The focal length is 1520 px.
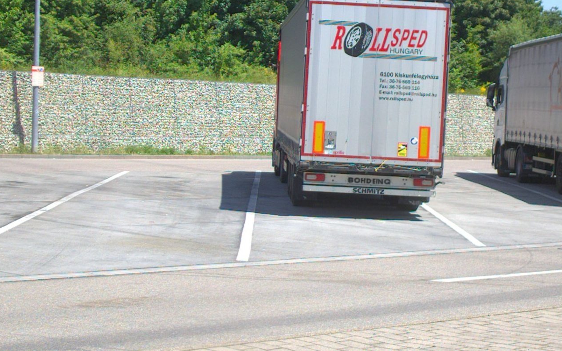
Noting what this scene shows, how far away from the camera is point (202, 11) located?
57.5m

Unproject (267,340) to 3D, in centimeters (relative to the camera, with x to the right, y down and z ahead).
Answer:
(-10, 120, 1116)

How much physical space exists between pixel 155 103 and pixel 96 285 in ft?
121

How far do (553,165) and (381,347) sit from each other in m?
33.1

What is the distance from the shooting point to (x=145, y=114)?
170ft

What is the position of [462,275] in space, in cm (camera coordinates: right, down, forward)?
(206, 114, 1729)

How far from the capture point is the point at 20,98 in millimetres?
48210

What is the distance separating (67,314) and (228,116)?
137ft

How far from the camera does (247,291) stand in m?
15.0

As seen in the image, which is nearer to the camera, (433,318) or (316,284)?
(433,318)

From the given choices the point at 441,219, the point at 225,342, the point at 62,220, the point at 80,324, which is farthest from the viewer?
the point at 441,219

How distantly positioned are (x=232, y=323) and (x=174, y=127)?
1595 inches

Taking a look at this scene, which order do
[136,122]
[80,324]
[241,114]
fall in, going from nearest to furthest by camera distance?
[80,324], [136,122], [241,114]

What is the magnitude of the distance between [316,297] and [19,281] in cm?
340

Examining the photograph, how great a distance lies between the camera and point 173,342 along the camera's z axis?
10987 mm

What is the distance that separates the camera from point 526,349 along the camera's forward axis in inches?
404

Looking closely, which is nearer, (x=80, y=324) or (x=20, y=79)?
(x=80, y=324)

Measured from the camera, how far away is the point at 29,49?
2020 inches

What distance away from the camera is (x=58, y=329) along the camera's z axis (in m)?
11.7

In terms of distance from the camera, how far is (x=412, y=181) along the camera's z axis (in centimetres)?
2696

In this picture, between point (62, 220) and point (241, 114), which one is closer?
point (62, 220)

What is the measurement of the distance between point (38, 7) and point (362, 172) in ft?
83.0

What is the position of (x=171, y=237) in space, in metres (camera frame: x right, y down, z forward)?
(-1.56, 0.89, 21.71)
